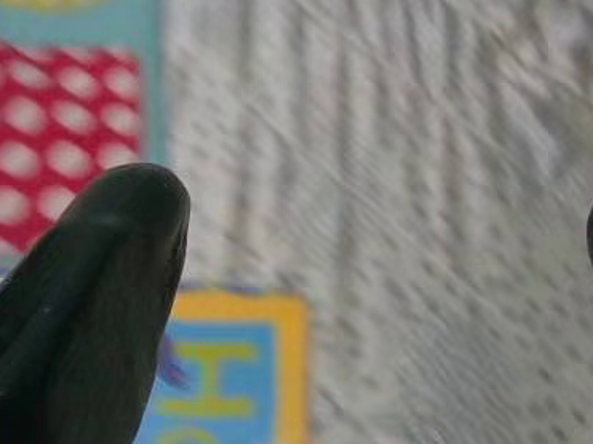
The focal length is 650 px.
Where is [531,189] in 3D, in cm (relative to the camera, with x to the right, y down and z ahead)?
(16.1, -2.2, 43.2)

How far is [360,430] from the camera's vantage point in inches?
13.73

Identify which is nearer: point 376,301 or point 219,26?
point 376,301

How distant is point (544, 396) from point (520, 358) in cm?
2.4

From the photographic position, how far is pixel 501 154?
1.455 feet

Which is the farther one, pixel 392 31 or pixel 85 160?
pixel 392 31

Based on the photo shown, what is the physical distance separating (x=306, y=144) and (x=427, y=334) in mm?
146

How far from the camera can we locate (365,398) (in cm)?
35.6

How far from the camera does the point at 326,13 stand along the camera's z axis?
19.27 inches

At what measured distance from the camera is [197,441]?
328mm

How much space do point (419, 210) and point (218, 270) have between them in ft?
0.437

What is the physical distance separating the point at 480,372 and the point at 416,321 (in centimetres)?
4.5

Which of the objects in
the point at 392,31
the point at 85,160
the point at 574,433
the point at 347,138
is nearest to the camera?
the point at 574,433

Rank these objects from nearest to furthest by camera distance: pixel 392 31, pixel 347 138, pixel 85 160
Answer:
pixel 85 160 < pixel 347 138 < pixel 392 31

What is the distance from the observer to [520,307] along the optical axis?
39.0 cm

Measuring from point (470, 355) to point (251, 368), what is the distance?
12.5 cm

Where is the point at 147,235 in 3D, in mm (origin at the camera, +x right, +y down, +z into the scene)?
(-19, 2, 87)

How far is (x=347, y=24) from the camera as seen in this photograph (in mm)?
486

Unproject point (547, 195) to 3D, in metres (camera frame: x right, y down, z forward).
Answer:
(0.172, -0.018, 0.432)

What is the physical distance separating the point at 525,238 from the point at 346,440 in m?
0.172

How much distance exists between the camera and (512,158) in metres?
0.443

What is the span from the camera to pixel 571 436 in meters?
0.357

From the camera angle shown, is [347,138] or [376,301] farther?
[347,138]
